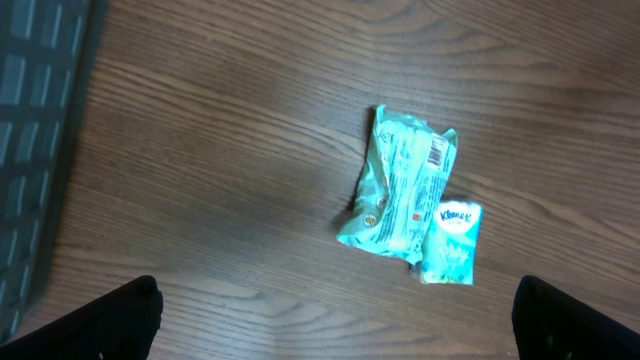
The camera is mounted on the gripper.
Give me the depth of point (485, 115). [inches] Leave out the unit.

11.6

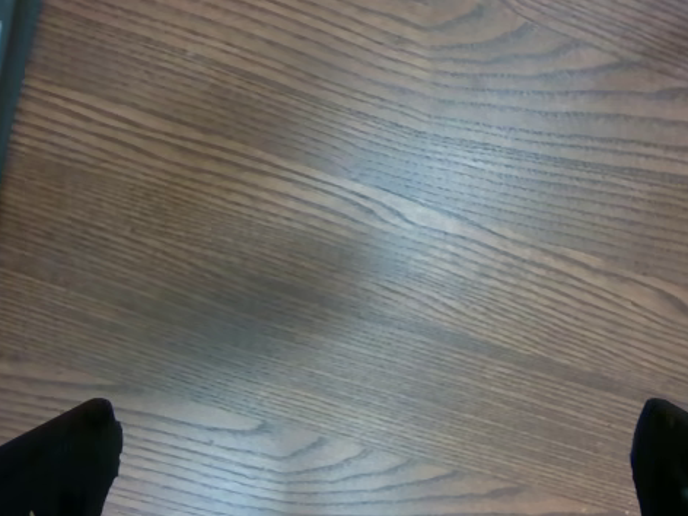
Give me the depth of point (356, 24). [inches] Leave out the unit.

10.7

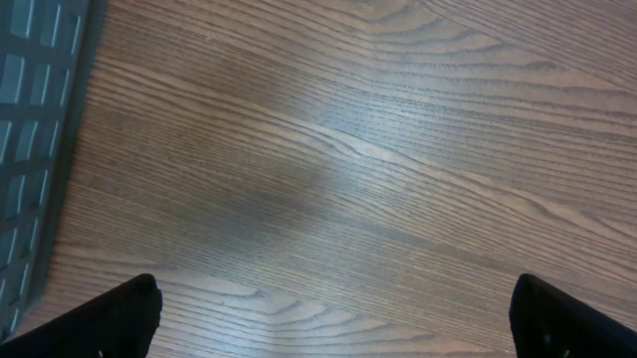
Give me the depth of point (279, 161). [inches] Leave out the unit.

11.3

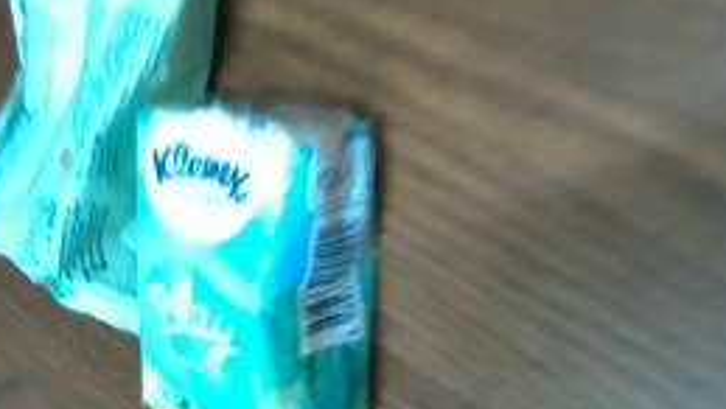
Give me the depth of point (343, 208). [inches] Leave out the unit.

7.5

